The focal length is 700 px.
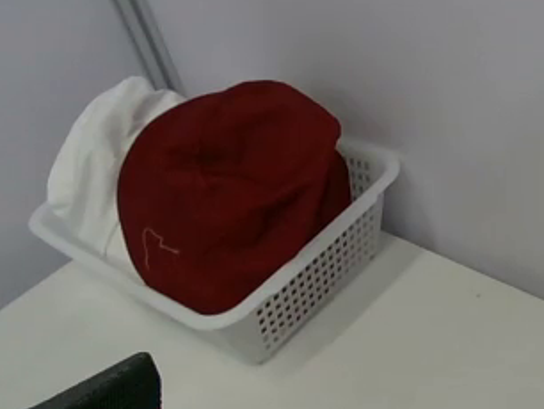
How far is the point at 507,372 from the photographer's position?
22.13 inches

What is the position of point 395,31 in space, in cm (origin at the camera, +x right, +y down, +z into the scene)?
(10.5, -14.4, 59.3)

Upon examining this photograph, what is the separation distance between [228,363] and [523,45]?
392mm

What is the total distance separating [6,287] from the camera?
36.38 inches

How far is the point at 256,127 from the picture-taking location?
0.613 m

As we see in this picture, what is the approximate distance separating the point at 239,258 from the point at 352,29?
0.747 feet

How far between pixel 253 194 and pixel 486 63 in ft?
0.697

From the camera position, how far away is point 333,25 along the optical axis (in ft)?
2.138

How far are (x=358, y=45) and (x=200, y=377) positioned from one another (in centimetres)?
34.4

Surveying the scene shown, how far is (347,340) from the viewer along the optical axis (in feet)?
2.135

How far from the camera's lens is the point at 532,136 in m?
0.536

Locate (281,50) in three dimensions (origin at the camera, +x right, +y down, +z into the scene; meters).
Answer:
(0.012, -0.156, 0.738)

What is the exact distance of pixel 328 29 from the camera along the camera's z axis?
2.172 ft

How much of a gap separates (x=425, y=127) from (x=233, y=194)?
186mm

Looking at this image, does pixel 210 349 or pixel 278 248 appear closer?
pixel 278 248

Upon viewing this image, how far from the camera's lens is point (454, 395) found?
561 millimetres

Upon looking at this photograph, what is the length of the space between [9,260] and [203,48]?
35.9cm

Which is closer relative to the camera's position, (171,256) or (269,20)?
(171,256)

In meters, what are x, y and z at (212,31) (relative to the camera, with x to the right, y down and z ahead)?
(-0.064, -0.193, 0.826)

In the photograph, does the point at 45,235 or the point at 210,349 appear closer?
the point at 210,349

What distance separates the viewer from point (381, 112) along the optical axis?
0.667m

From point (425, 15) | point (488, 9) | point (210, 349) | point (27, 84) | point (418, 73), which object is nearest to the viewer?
point (488, 9)

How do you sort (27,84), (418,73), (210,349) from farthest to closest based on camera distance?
(27,84) → (210,349) → (418,73)
